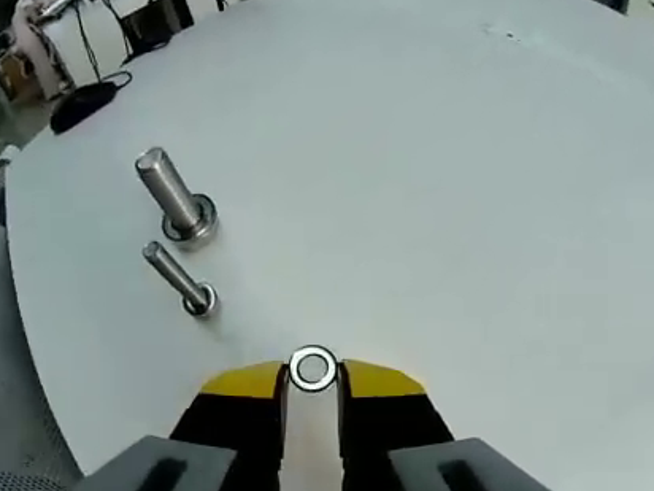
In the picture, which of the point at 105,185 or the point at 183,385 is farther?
the point at 105,185

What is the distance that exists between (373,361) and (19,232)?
35.8 centimetres

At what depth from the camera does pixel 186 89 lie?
13.07 inches

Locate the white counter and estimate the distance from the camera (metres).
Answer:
(516, 186), 0.205 metres

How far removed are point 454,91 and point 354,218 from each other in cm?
17.3

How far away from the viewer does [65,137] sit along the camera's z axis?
33.2 cm

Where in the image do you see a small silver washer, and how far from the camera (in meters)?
[313, 369], 0.129 meters

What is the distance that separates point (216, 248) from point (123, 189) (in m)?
0.124

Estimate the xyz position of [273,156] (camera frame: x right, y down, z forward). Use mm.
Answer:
(-40, -67, 245)

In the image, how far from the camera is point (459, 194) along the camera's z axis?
0.678 feet

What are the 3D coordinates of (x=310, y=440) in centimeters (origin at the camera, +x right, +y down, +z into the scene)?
(-0.6, 9.3, 13.9)

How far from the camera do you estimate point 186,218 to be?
185 millimetres

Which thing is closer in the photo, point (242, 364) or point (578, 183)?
point (242, 364)

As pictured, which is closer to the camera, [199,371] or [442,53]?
[199,371]

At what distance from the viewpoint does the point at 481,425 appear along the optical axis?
0.436 feet

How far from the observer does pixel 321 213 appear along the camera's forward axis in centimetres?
21.1

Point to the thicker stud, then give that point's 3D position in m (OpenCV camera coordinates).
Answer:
(175, 194), at (-0.083, -0.027, 0.171)

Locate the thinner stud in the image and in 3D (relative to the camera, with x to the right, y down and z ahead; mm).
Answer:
(178,277), at (-67, 16, 143)

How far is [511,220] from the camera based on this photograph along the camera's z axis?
0.192 metres

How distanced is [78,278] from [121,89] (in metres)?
0.322

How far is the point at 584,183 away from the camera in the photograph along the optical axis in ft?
0.653
